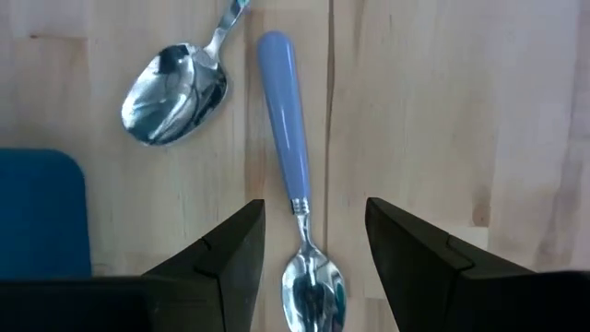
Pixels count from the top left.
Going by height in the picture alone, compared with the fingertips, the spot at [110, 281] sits lower.
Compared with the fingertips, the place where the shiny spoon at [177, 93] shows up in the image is higher.
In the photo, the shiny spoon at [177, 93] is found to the left of the gripper.
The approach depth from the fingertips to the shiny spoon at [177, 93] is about 5.3cm.
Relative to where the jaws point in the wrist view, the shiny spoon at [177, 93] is 3.7cm up.
